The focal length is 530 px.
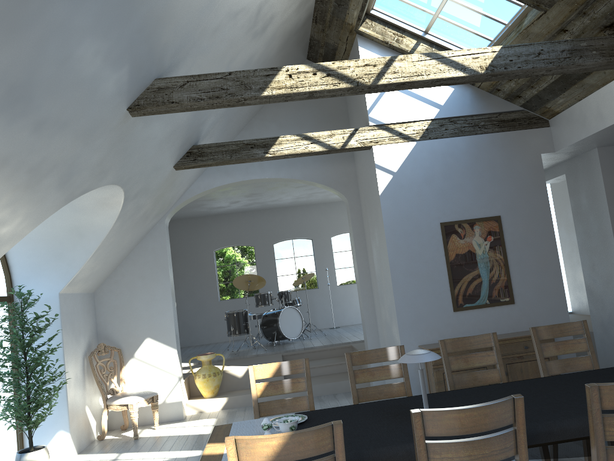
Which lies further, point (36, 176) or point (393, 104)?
point (393, 104)

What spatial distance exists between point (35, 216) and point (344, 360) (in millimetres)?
5419

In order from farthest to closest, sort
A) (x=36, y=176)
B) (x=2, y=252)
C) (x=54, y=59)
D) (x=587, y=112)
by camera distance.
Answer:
1. (x=587, y=112)
2. (x=2, y=252)
3. (x=36, y=176)
4. (x=54, y=59)

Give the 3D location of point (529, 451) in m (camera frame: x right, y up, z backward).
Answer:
(1.07, -1.06, -2.55)

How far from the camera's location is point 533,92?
6.07 m

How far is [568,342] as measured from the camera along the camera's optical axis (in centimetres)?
422

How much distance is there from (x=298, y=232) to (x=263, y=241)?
85 cm

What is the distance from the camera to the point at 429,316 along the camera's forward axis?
614 centimetres

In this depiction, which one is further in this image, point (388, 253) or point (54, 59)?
point (388, 253)

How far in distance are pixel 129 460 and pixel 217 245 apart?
7277mm

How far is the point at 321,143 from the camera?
6294 millimetres

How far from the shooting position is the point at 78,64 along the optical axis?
3259mm

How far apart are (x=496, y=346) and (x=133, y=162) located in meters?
3.62

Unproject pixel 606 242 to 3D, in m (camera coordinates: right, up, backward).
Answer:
(3.68, -0.15, -6.53)

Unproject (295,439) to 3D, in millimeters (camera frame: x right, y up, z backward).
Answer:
(-43, -808, -2056)

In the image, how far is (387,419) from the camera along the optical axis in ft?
9.91

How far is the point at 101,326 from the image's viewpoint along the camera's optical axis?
23.3ft

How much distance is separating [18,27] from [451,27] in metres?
4.78

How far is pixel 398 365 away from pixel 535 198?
3.37m

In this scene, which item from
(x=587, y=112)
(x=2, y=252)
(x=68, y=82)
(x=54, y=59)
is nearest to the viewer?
(x=54, y=59)

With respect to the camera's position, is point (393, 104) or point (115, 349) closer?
point (393, 104)

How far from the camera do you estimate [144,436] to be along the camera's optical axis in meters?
6.41

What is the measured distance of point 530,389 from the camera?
10.8 feet
